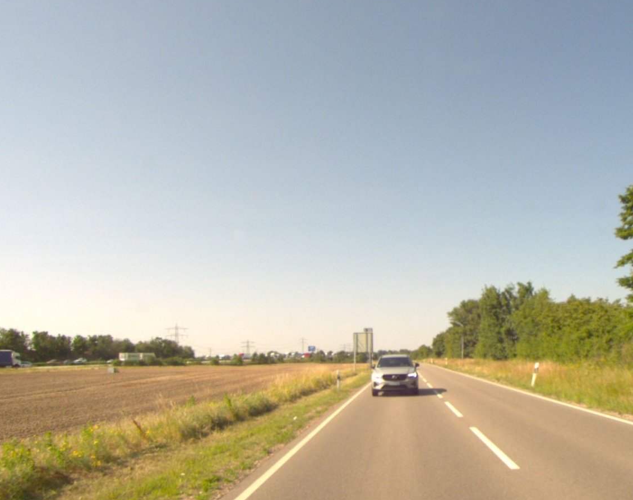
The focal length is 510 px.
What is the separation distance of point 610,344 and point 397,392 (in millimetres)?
12460

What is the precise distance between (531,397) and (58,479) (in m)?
15.1

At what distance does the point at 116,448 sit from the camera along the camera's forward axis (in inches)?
346

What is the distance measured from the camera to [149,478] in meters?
7.59

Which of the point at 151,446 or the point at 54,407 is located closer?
the point at 151,446

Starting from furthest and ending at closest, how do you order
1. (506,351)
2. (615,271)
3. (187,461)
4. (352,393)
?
1. (506,351)
2. (352,393)
3. (615,271)
4. (187,461)

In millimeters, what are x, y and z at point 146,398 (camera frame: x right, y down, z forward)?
(-10107, 9093, 31708)

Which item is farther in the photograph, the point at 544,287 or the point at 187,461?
the point at 544,287

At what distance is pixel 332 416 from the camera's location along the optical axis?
13.8 metres

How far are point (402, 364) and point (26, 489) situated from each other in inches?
636

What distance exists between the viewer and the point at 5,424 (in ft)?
68.0

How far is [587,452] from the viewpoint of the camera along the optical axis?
23.8 ft

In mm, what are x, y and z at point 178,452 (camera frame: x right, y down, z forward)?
(-2596, 3876, 9700)

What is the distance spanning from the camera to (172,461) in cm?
893

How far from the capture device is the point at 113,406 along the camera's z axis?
1082 inches

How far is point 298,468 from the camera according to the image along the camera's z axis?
296 inches

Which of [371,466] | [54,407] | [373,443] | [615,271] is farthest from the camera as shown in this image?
[54,407]

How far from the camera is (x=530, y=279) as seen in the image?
143 ft

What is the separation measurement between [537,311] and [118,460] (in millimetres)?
31624

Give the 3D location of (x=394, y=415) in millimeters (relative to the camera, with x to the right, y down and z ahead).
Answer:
(2203, 4553, 13483)

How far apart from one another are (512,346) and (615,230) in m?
28.1

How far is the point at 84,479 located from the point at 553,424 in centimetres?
914

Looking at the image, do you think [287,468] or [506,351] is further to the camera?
[506,351]
